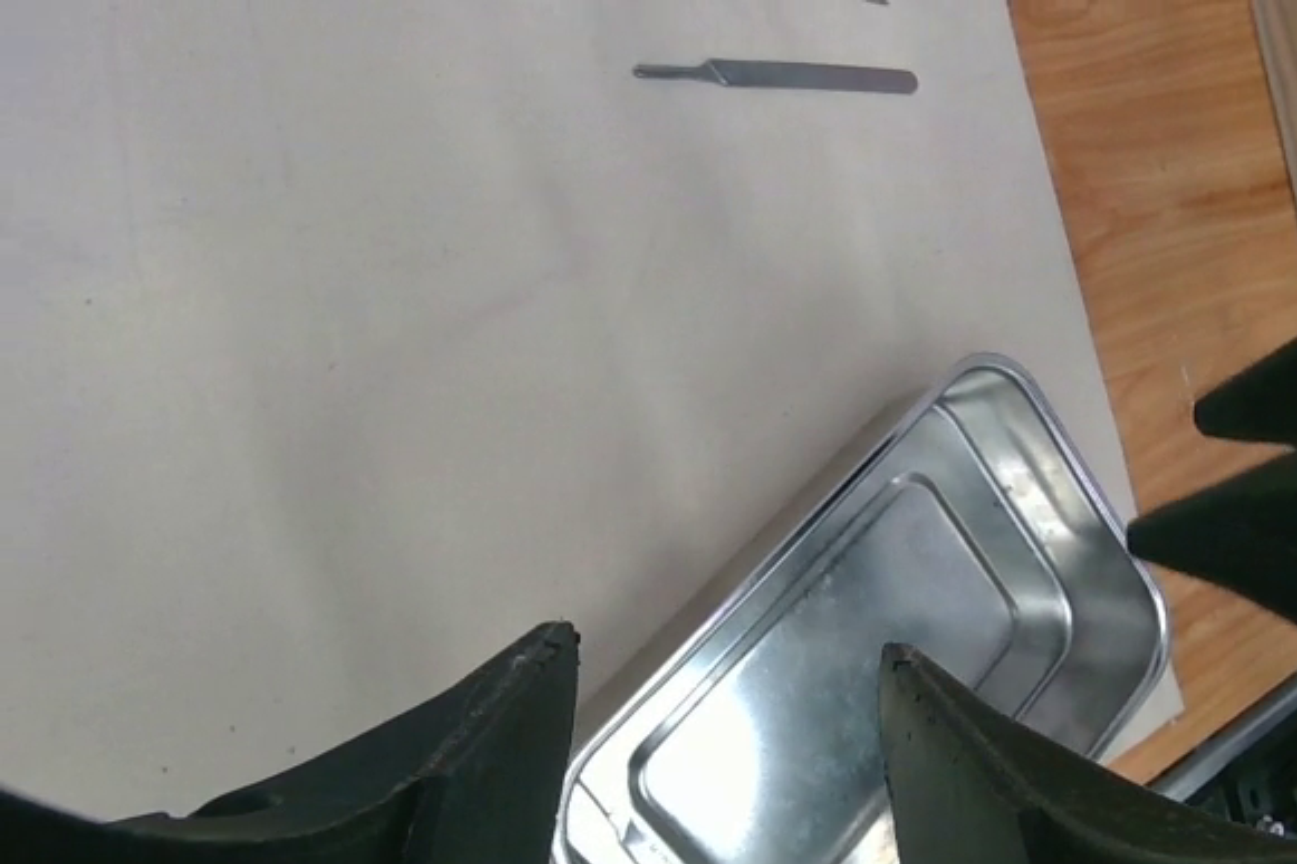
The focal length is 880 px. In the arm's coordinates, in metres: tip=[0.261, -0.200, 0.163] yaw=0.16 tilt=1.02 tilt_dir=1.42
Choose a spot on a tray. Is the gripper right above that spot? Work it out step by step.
Tray: at (726, 824)
Where the gripper would land: (525, 627)
Error right in the image ≈ 0.077 m
Error up in the image ≈ -0.071 m
Image right, in the arm's axes = (cos(yaw), sin(yaw)) = (cos(0.16), sin(0.16)) = (0.987, 0.159)
Image up, in the arm's axes = (-sin(yaw), cos(yaw)) = (-0.159, 0.987)
Move = error right × image right + error up × image up = 0.077 × (0.987, 0.159) + (-0.071) × (-0.159, 0.987) = (0.087, -0.058) m
Goal = tip + move = (0.261, -0.200) + (0.087, -0.058) = (0.348, -0.258) m
Distance to move = √(0.087² + (-0.058)²) = 0.105 m
Lined up (within 0.02 m)? 0.105 ≥ 0.02, so no
